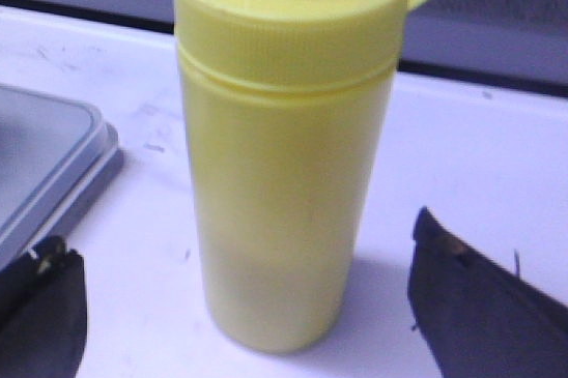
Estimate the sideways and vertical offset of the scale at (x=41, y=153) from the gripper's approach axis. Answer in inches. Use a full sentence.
To line the gripper up with the scale at (x=41, y=153) in its own frame, it should move 4.1 inches to the left and 1.4 inches down.
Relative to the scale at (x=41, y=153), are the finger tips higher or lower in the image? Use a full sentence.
In the image, the finger tips appear lower than the scale at (x=41, y=153).
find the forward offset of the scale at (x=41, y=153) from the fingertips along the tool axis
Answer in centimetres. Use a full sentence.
Along the gripper's pointing direction, the scale at (x=41, y=153) lies ahead of the fingertips by 14.6 centimetres.
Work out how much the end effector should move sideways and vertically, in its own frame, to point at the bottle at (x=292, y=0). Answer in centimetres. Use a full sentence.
In the end effector's frame, pointing the fingers straight at the bottle at (x=292, y=0) calls for a shift of 1.1 centimetres to the right and 5.7 centimetres up.
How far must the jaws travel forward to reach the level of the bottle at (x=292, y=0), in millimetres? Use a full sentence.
The gripper's remaining advance to be level with the bottle at (x=292, y=0) is 23 millimetres.
